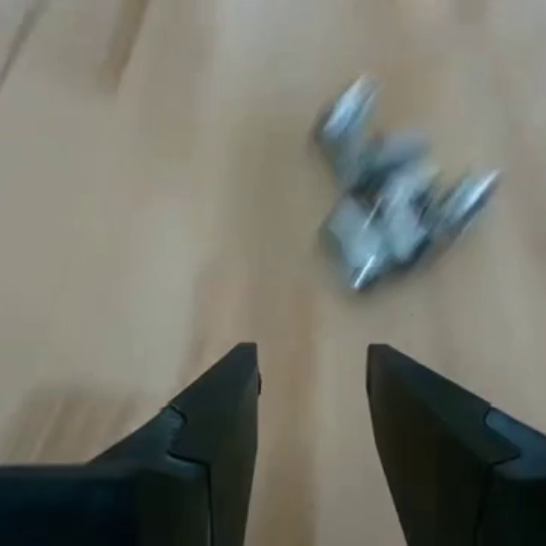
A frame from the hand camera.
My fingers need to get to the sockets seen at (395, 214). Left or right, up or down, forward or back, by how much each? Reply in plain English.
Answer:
Roughly 43 millimetres to the right, 9 millimetres up and 109 millimetres forward.
